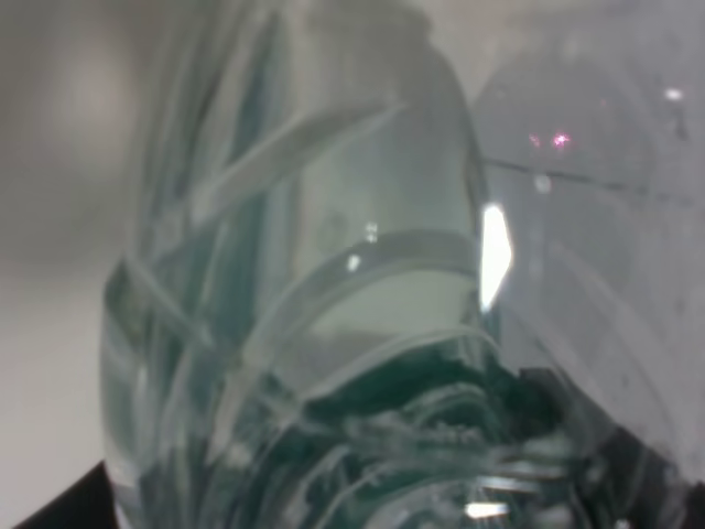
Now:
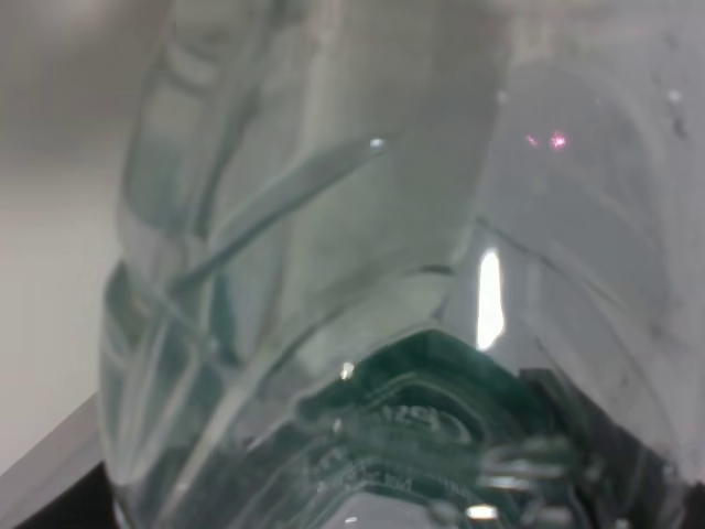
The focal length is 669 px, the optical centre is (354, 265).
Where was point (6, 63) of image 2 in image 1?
[22, 220]
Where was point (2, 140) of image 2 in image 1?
[46, 287]
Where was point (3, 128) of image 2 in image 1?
[43, 276]
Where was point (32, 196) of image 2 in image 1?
[94, 323]
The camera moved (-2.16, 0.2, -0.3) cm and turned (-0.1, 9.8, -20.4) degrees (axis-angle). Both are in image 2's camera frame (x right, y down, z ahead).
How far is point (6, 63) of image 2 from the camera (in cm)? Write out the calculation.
In image 1: (22, 220)
Lens distortion: small
Without the rotation = (22, 220) rotated by (0.1, -9.8, 20.4) degrees = (-90, 68)
Parallax in x = -90 - 6 = -96 px
Pixels from centre = -90 - 354 = -444 px
Depth = (focal length * move right - pixels from centre * move ahead) / parallax = (669 * (-2.16) - (-444) * (-0.3)) / (-96) = (-1445.04 - 133.2) / (-96) = -1578.24 / (-96) = 16.4 cm
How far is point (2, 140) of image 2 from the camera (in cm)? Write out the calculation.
In image 1: (46, 287)
Lens distortion: small
Without the rotation = (46, 287) rotated by (0.1, -9.8, 20.4) degrees = (-90, 147)
Parallax in x = -90 - 2 = -92 px
Pixels from centre = -90 - 354 = -444 px
Depth = (focal length * move right - pixels from centre * move ahead) / parallax = (669 * (-2.16) - (-444) * (-0.3)) / (-92) = (-1445.04 - 133.2) / (-92) = -1578.24 / (-92) = 17.2 cm
